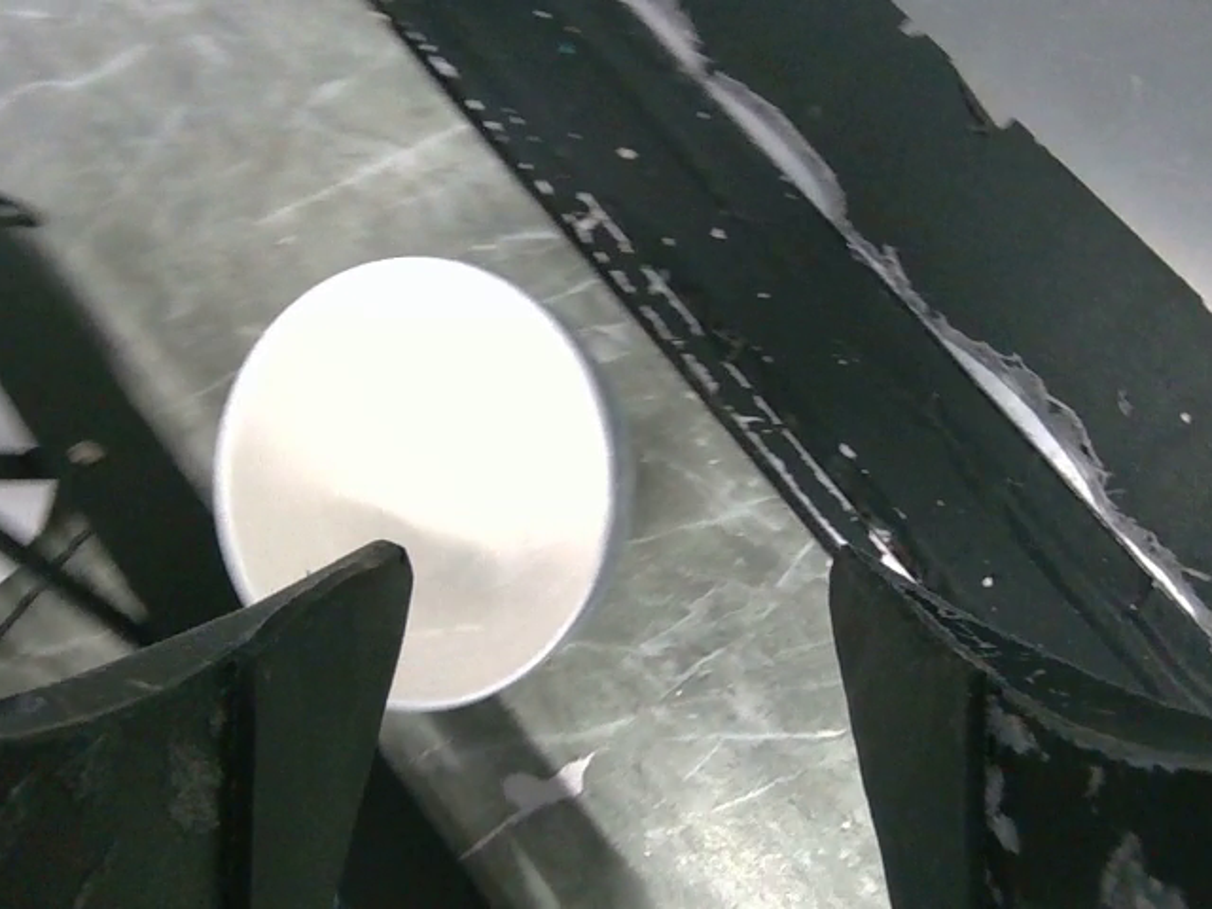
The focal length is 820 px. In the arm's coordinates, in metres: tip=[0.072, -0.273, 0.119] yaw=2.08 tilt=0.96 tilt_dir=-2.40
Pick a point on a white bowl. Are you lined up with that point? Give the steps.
White bowl: at (419, 436)
Going straight down, the gripper lands at: (739, 528)
Offset right in the picture ~ -0.087 m
Offset up in the picture ~ 0.026 m
Picture right, in the arm's axes = (cos(yaw), sin(yaw)) = (cos(2.08), sin(2.08)) = (-0.487, 0.873)
Picture up, in the arm's axes = (-sin(yaw), cos(yaw)) = (-0.873, -0.487)
Move = offset right * picture right + offset up * picture up = -0.087 * (-0.487, 0.873) + 0.026 * (-0.873, -0.487) = (0.020, -0.089) m
Target = tip + move = (0.072, -0.273) + (0.020, -0.089) = (0.092, -0.362) m
Distance to move = sqrt(0.020**2 + (-0.089)**2) = 0.091 m
Lined up (within 0.02 m)? 0.091 >= 0.02, so no
